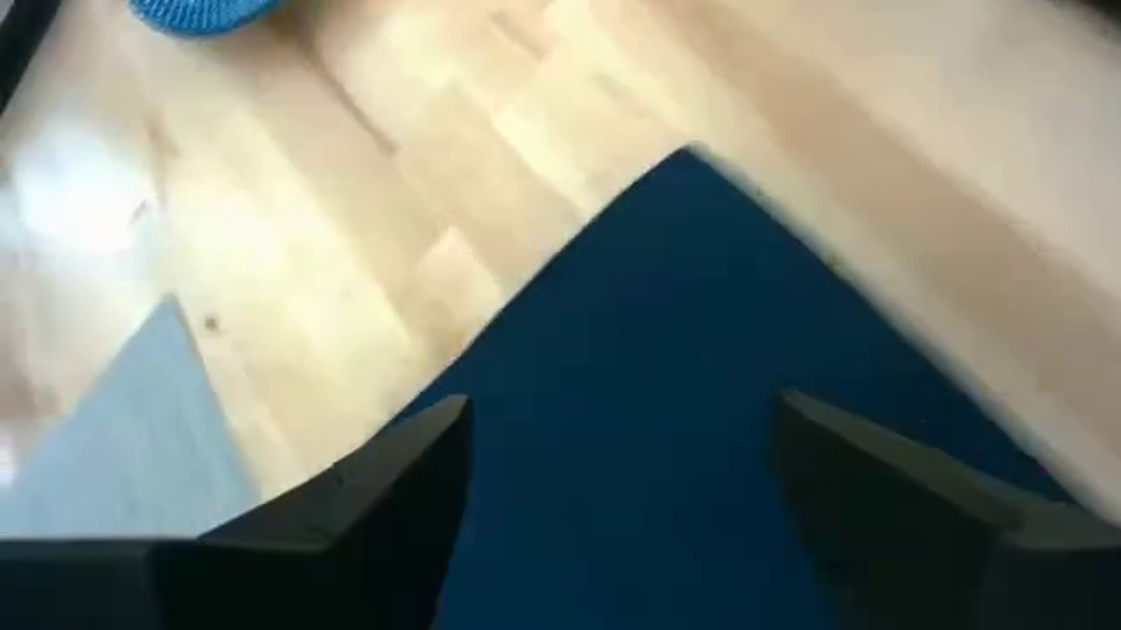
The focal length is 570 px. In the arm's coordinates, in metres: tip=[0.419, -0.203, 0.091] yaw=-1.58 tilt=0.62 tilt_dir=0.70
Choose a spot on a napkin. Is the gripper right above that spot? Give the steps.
Napkin: pixel (701, 403)
Where the gripper would land: (705, 397)
Gap right in the picture: about -0.001 m
Gap up in the picture: about -0.002 m
Picture right, in the arm's axes = (cos(yaw), sin(yaw)) = (cos(-1.58), sin(-1.58)) = (-0.009, -1.000)
Picture up, in the arm's axes = (-sin(yaw), cos(yaw)) = (1.000, -0.009)
Move = gap right * picture right + gap up * picture up = -0.001 * (-0.009, -1.000) + (-0.002) * (1.000, -0.009) = (-0.002, 0.001) m
New position = tip + move = (0.419, -0.203) + (-0.002, 0.001) = (0.417, -0.202) m
Distance to move = sqrt((-0.002)^2 + 0.001^2) = 0.002 m
Lined up (within 0.02 m)? 0.002 < 0.02, so yes
